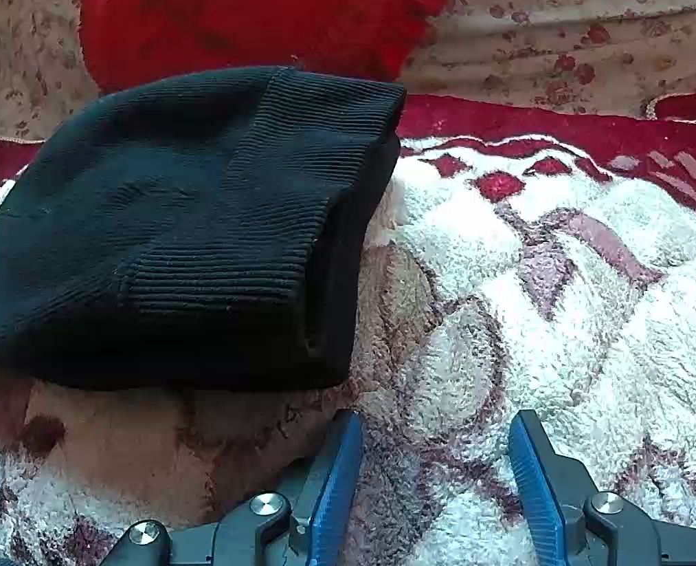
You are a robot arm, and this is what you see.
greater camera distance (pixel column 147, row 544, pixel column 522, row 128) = pixel column 522, row 128
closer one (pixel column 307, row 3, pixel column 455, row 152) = pixel column 455, row 152
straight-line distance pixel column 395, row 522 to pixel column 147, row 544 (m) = 0.067
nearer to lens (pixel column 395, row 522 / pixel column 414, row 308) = pixel column 395, row 522
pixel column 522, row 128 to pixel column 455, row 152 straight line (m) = 0.062
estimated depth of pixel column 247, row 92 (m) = 0.153
